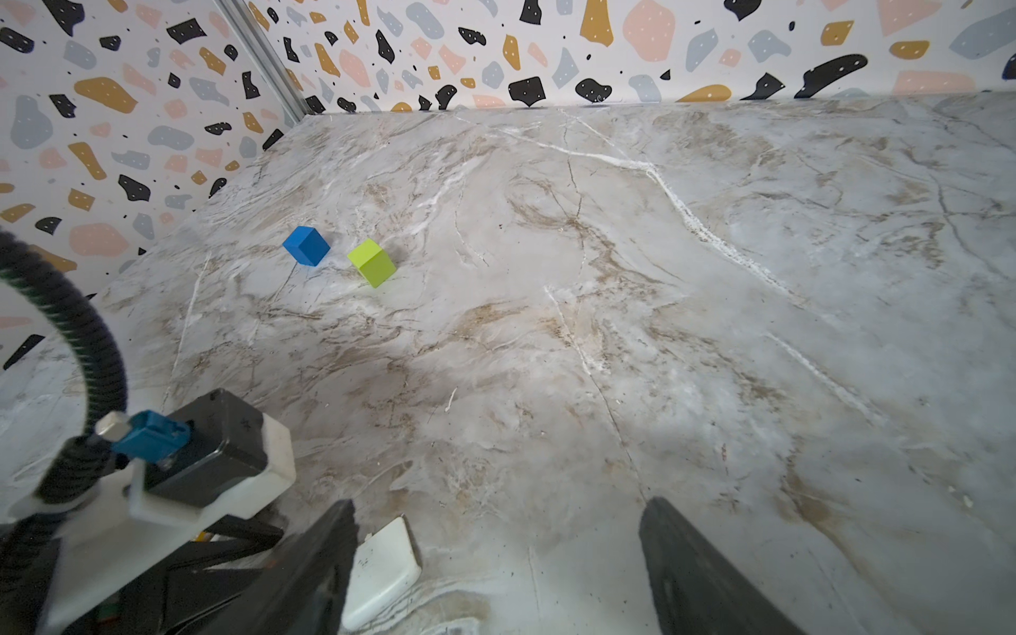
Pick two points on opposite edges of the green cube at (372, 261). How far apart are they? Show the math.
True span ≈ 4.0 cm
Edges: (359, 246), (386, 278)
Span in the image = √((386 − 359)² + (278 − 246)²) = 42 px
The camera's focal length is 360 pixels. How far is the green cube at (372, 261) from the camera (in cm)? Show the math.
Depth = focal length × true span / span in the image = 360 × 4.0 / 42 = 34.3 cm
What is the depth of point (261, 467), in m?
0.14
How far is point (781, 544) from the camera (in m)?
0.17
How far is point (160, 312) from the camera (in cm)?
44.8
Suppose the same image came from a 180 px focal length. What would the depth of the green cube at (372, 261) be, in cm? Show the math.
Depth = focal length × true span / span in the image = 180 × 4.0 / 42 = 17.1 cm
